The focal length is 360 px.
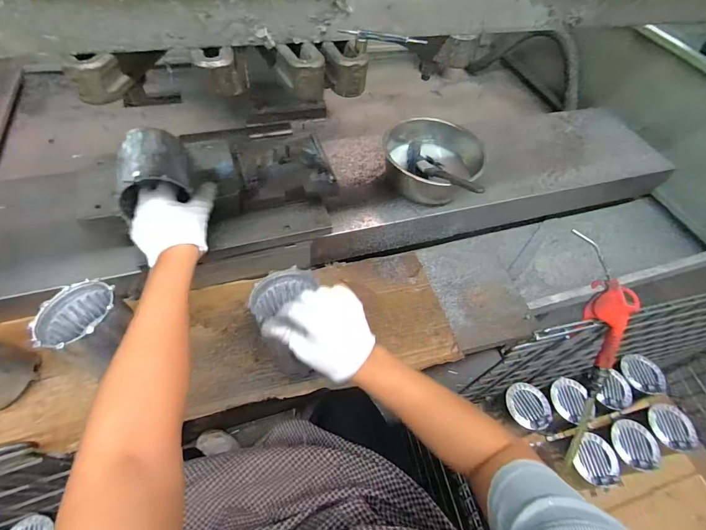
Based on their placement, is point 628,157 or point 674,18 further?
point 628,157

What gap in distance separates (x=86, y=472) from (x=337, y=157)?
2.064 feet

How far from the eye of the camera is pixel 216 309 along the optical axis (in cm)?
57.8

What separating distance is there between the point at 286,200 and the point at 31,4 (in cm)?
38.1

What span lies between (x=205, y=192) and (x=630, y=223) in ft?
3.238

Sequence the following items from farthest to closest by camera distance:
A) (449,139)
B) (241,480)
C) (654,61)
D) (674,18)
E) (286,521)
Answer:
(654,61)
(449,139)
(241,480)
(286,521)
(674,18)

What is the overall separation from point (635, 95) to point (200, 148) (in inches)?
48.30

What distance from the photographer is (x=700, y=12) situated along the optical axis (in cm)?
38.4

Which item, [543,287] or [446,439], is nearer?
[446,439]

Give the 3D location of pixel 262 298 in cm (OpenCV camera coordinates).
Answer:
(-12.5, 4.6, 49.7)

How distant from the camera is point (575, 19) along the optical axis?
1.134 feet

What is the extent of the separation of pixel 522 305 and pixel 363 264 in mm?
291

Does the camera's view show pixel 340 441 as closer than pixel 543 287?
Yes

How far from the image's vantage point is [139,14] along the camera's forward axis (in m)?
0.239

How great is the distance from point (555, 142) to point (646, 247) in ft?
1.120

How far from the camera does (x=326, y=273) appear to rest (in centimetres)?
62.8

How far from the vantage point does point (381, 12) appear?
28.6cm

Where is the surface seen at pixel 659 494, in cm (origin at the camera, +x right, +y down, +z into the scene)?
(65.5, 49.1, 77.0)

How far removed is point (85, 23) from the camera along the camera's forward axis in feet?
0.775

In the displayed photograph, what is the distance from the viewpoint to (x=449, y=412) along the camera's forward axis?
435 millimetres

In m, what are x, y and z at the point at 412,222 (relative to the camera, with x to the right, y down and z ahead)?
(0.111, -0.080, 0.675)

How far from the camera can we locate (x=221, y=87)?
0.884 ft

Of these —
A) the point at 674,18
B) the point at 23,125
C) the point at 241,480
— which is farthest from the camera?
the point at 23,125
